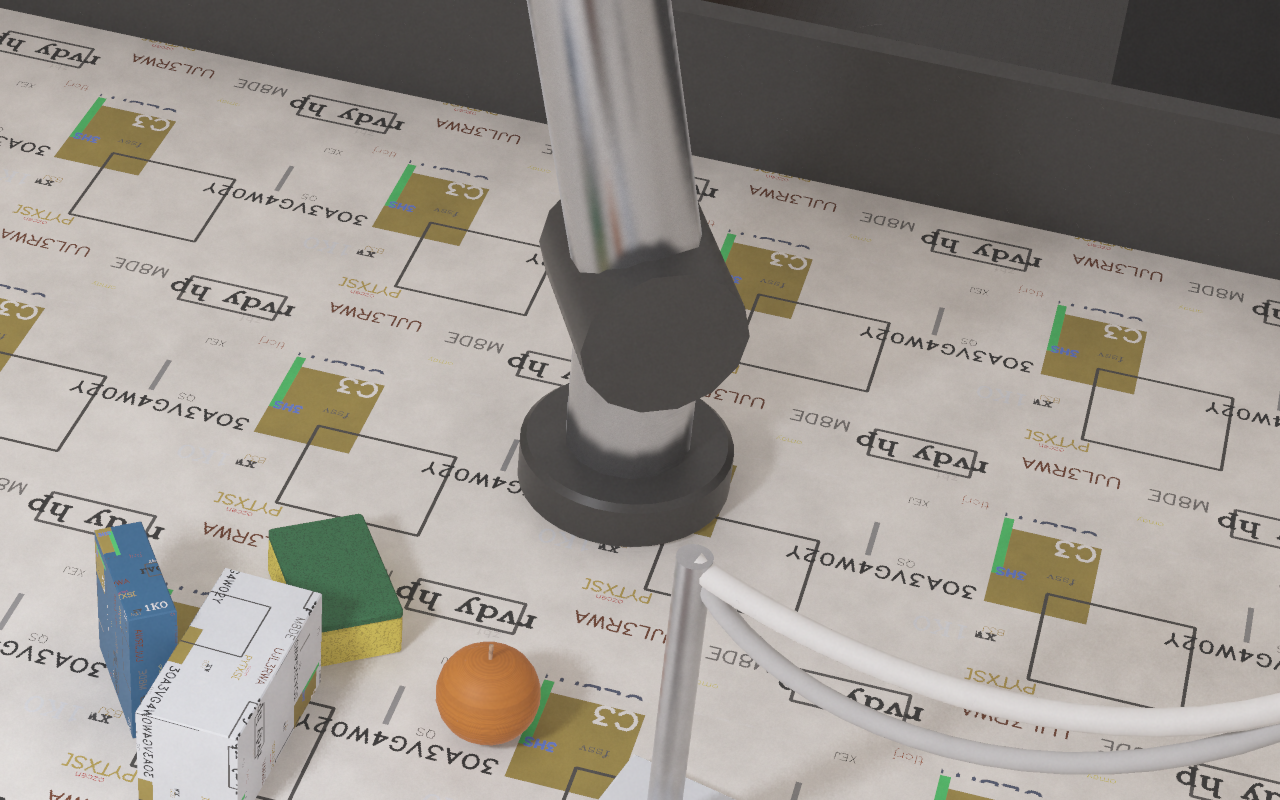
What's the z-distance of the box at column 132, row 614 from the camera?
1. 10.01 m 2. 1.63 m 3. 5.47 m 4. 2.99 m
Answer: 2.
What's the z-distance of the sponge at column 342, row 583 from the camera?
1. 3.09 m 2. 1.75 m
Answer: 2.
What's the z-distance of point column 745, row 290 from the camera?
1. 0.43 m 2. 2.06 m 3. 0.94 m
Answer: 2.
